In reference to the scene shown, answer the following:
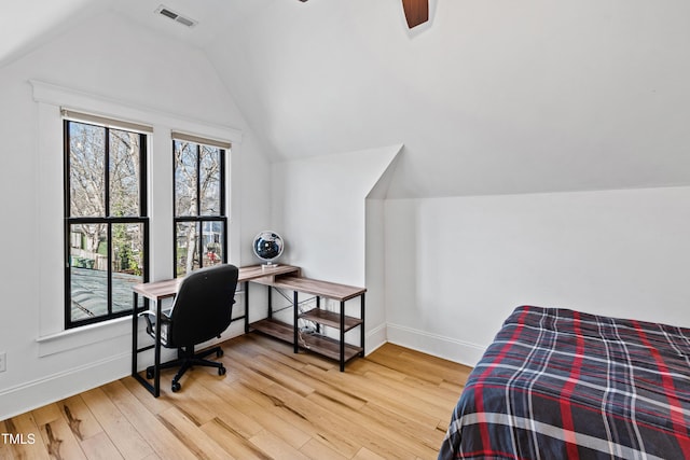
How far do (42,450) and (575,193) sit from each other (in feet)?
12.6

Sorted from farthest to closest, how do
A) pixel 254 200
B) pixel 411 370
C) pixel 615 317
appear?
pixel 254 200 > pixel 411 370 > pixel 615 317

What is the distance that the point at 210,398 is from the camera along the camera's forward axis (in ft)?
7.50

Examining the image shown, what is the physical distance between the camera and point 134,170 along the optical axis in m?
2.70

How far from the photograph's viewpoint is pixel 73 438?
187 cm

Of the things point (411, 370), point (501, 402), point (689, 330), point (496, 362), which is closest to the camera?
point (501, 402)

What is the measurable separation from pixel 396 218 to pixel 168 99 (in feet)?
7.87

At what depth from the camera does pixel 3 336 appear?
2016 millimetres

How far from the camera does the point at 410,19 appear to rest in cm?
163

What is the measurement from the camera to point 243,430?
77.1 inches

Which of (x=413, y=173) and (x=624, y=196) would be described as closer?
(x=624, y=196)

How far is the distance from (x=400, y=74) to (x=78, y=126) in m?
2.48

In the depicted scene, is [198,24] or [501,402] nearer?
[501,402]

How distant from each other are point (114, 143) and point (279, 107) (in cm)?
144

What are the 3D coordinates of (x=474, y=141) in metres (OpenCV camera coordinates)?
(1.00, -0.68, 2.39)

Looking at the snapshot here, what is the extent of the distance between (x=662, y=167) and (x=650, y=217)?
34 cm

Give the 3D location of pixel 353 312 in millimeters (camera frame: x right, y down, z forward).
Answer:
(81, 827, 3088)

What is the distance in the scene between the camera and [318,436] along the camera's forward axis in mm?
1907

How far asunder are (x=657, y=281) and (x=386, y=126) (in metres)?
2.21

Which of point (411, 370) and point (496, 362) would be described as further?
point (411, 370)

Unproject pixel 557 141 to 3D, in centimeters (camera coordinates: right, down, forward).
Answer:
(147, -61, 213)

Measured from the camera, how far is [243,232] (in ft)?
11.4

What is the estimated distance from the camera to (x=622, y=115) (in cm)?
187
